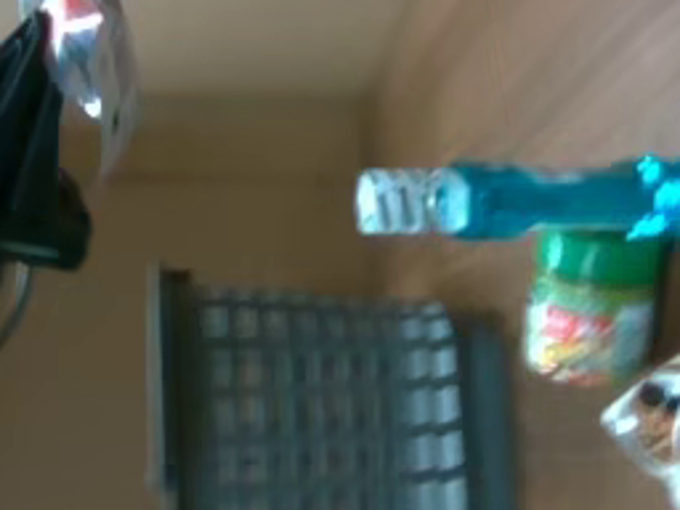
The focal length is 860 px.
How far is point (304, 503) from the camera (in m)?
0.64
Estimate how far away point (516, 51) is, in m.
0.67
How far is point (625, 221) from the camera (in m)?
0.42
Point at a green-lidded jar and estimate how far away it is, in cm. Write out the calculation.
Location: (588, 333)
Edges: (532, 300), (654, 315)
Span in the image = sqrt((654 - 532)^2 + (315 - 300)^2) = 123 px
Actual span: about 6.3 cm
Distance from the camera = focal length * actual span / span in the image = 860 * 6.3 / 123 = 44.0 cm
